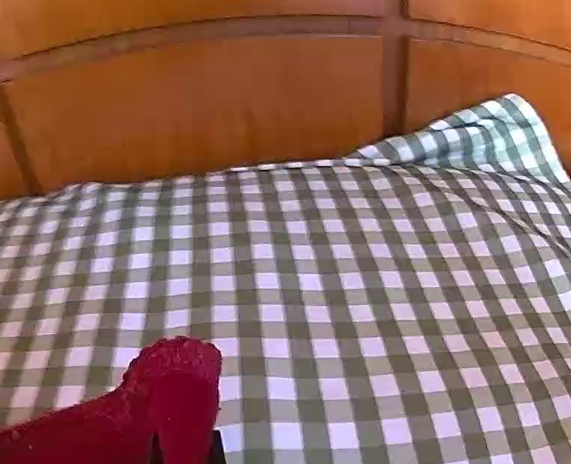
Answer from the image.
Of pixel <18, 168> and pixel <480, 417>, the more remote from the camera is pixel <18, 168>.
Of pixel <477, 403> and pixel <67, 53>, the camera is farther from pixel <67, 53>.
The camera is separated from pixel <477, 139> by 44.8 cm.
